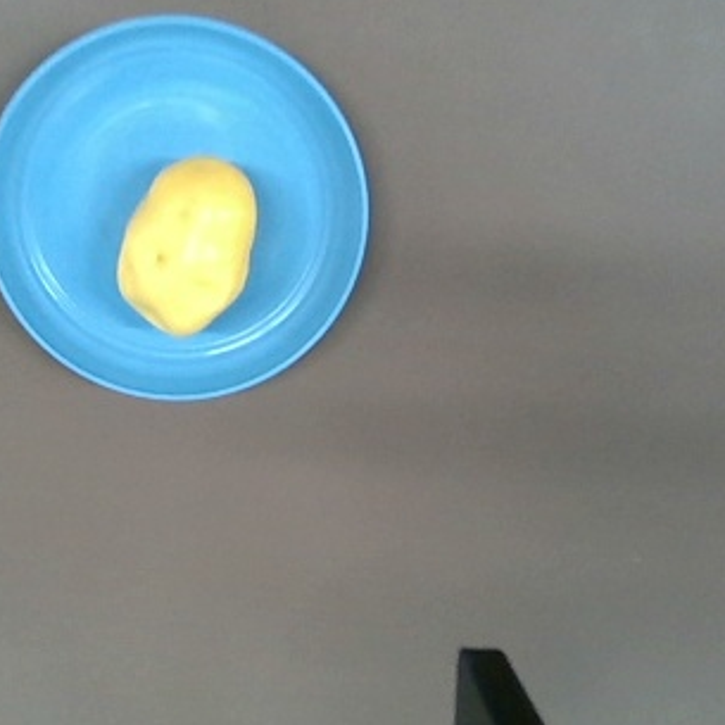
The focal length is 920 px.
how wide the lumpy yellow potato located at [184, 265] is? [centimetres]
6.4 cm
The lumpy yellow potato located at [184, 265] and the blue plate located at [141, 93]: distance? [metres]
0.094 m
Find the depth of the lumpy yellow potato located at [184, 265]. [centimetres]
45.0 cm
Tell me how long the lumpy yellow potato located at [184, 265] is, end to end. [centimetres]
8.9 cm
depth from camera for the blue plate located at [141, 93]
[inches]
18.5 in
